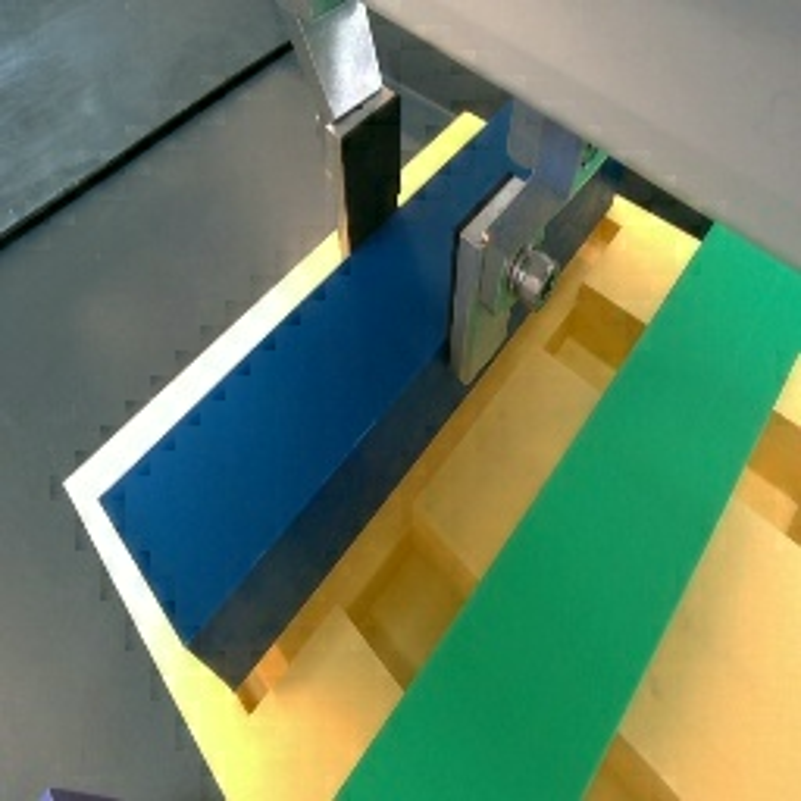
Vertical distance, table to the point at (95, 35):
0.05 meters.
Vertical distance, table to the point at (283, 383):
0.09 meters.
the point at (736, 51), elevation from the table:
0.17 meters.
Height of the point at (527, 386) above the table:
0.05 meters.
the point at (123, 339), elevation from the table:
0.00 meters.
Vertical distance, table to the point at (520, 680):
0.08 meters.
